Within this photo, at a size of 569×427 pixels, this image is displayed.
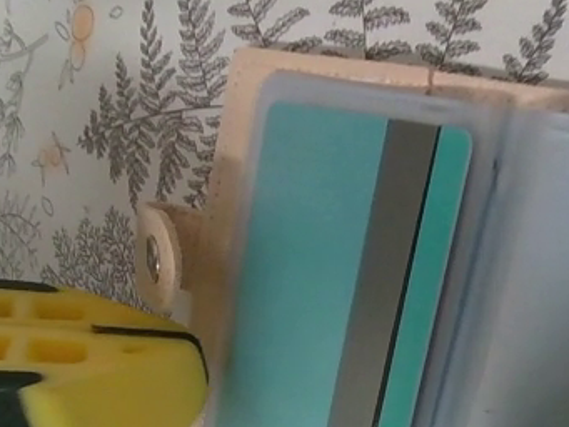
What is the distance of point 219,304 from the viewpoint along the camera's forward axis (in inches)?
6.30

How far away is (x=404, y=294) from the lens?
0.385 feet

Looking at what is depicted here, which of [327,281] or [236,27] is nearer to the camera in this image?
[327,281]

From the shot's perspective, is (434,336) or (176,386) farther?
(176,386)

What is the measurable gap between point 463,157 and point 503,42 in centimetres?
2.2

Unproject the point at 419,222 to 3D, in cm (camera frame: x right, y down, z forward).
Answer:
(2.4, 0.2, 11.6)

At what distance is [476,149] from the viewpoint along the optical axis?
11.5cm

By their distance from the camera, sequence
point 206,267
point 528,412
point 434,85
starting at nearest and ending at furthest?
point 528,412, point 434,85, point 206,267

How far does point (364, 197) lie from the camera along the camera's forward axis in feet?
0.414

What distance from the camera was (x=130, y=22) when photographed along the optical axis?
20.1 cm

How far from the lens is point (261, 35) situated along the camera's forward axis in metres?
0.161

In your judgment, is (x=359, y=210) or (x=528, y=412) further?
(x=359, y=210)

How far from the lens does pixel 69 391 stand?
4.46 inches

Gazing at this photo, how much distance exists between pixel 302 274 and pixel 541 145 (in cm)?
5.6

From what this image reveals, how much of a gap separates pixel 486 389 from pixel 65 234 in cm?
16.0

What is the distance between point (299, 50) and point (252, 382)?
76 millimetres

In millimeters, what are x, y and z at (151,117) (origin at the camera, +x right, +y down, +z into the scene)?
(-36, -26, 192)

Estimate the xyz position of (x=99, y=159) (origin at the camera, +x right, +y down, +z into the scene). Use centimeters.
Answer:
(-5.6, -1.6, 21.1)

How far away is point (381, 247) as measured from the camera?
12.2 centimetres

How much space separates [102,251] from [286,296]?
3.44 inches

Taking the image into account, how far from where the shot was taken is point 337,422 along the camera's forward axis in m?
0.127

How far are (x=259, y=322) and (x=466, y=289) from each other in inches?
2.12

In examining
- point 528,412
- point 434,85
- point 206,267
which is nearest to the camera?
point 528,412
